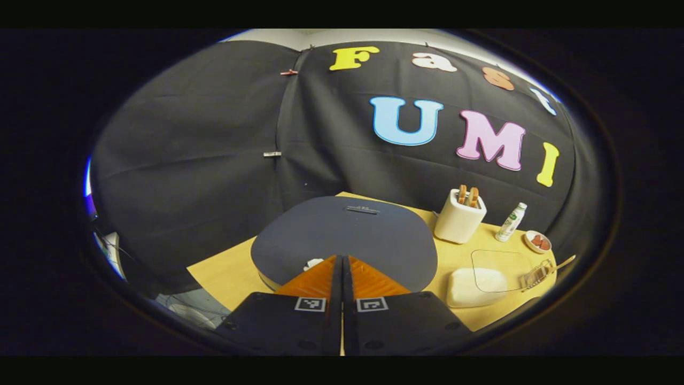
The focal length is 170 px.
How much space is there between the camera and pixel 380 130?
0.740 meters

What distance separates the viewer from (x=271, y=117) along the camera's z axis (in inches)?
33.89

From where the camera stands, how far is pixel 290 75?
0.775 m

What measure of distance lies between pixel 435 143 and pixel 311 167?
0.718 meters

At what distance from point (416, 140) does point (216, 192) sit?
1.067 m

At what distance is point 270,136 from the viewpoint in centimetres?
91.6

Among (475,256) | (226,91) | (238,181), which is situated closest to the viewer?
(475,256)

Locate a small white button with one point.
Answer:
(312, 262)

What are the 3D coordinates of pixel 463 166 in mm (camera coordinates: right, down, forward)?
(580, -159, 658)

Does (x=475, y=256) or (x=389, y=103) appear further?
(x=389, y=103)

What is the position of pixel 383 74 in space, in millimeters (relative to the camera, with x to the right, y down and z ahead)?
(197, -650, 594)

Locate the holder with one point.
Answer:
[536, 274]

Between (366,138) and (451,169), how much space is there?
457 mm

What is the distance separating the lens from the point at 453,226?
47.3cm

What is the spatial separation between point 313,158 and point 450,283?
94.8 centimetres

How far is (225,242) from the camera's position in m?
0.863

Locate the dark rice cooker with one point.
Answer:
[342, 232]

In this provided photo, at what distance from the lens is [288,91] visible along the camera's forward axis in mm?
819

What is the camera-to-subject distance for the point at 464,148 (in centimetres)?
61.8

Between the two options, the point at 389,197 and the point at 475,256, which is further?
the point at 389,197
